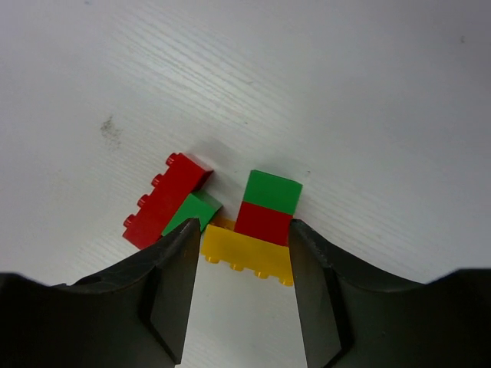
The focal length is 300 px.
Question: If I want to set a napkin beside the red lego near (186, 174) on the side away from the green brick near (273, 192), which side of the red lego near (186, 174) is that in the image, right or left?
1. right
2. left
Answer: 2

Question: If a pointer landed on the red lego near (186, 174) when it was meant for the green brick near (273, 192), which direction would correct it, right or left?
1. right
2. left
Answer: 1

